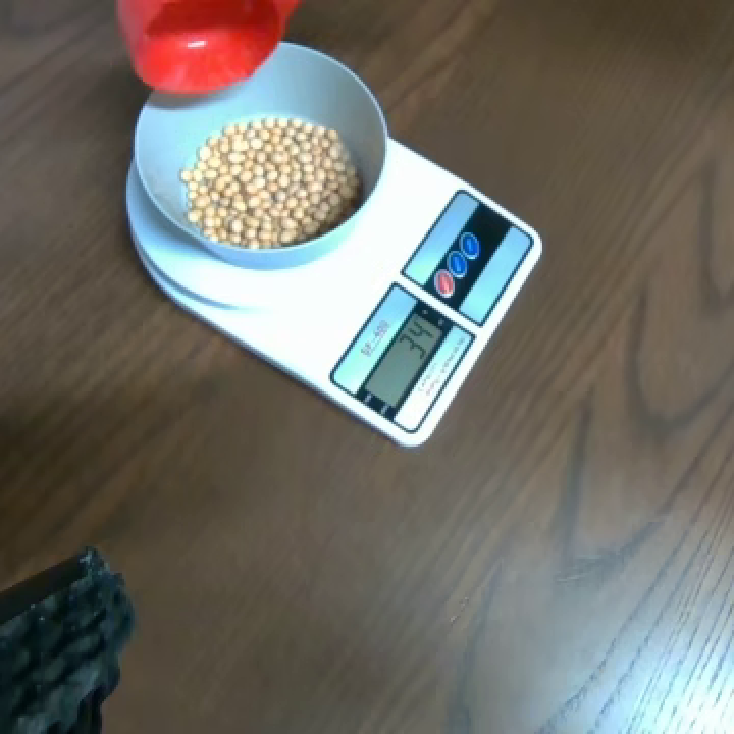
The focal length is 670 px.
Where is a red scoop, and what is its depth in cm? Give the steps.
Location: (202, 41)
Edges: (129, 46), (276, 46)
Apparent size = 276 − 129 = 147 px
Real size ≈ 5.9 cm
Depth = focal length × real size / apparent size = 670 × 5.9 / 147 = 26.9 cm
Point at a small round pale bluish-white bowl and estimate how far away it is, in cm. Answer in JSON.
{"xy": [302, 84], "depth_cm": 35.1}
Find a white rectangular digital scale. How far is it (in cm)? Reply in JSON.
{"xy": [370, 323], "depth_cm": 36.2}
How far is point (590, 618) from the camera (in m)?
0.35
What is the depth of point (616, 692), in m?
0.34
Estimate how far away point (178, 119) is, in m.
0.33
